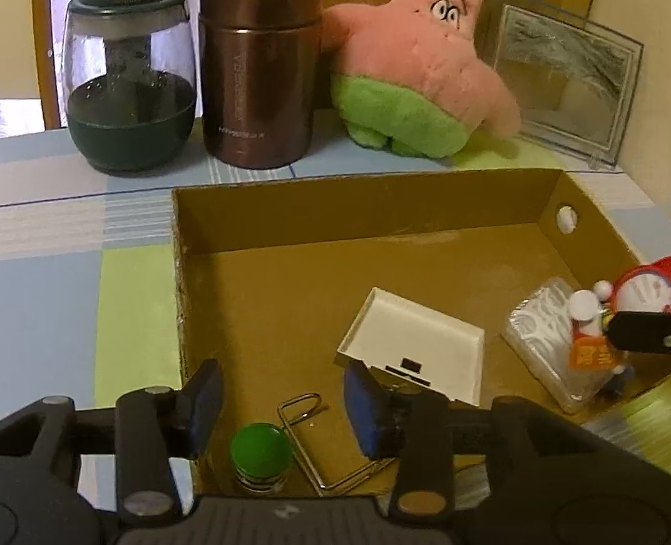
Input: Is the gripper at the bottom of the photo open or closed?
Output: The gripper is open.
Input: Give the depth of the white shallow tray at (418,341) relative to the camera.
Output: 311 mm or so.
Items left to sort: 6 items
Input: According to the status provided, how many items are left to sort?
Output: There are 6 items left to sort.
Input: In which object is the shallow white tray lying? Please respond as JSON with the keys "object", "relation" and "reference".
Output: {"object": "shallow white tray", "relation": "in", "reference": "open brown cardboard box"}
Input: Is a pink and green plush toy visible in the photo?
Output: Yes, it is visible.
